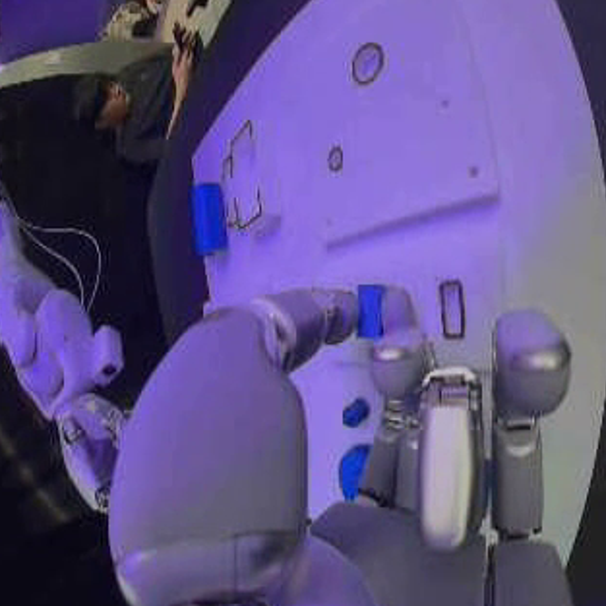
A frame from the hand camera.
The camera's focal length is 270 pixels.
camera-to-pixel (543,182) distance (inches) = 3.3
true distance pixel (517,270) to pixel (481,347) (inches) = 1.4
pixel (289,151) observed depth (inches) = 7.9
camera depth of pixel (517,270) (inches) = 3.8
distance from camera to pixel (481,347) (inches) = 4.3
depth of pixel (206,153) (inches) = 12.3
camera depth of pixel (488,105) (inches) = 3.8
